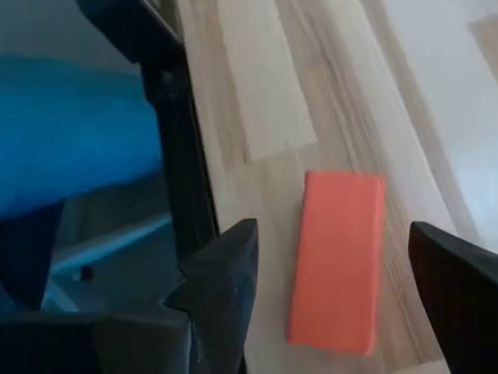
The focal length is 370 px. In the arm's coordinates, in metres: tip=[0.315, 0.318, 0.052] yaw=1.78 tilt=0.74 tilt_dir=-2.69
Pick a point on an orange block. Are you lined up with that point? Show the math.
Orange block: at (331, 242)
Where the gripper would land, going straight down: (345, 248)
Offset right in the picture ~ -0.006 m
Offset up in the picture ~ 0.002 m
Picture right, in the arm's axes = (cos(yaw), sin(yaw)) = (cos(1.78), sin(1.78)) = (-0.208, 0.978)
Picture up, in the arm's axes = (-sin(yaw), cos(yaw)) = (-0.978, -0.208)
Move = offset right * picture right + offset up * picture up = -0.006 * (-0.208, 0.978) + 0.002 * (-0.978, -0.208) = (-0.001, -0.006) m
Target = tip + move = (0.315, 0.318) + (-0.001, -0.006) = (0.314, 0.312) m
Length of the move = sqrt((-0.001)**2 + (-0.006)**2) = 0.006 m
Lined up (within 0.02 m)? 0.006 < 0.02, so yes
